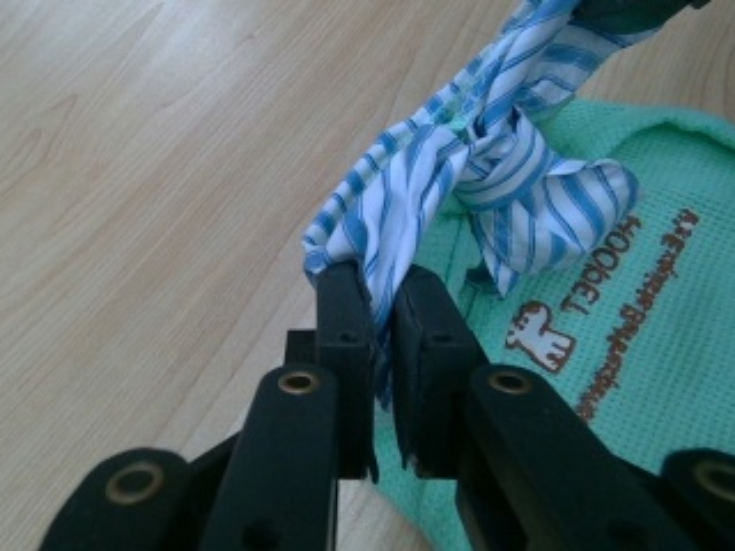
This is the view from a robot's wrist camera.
How far away does the point at 511,313 sit from the point where this was shot in metres? Number only.
0.183
How far away does the green cloth at pixel 685,299 sit from the point where this was shot in metres? Number only.
0.182
How far away does the point at 200,301 sit from the point where this was shot in metres? Number only.
0.196
How far away does the point at 102,513 sit from the point where this was shot in metres? Number only.
0.050
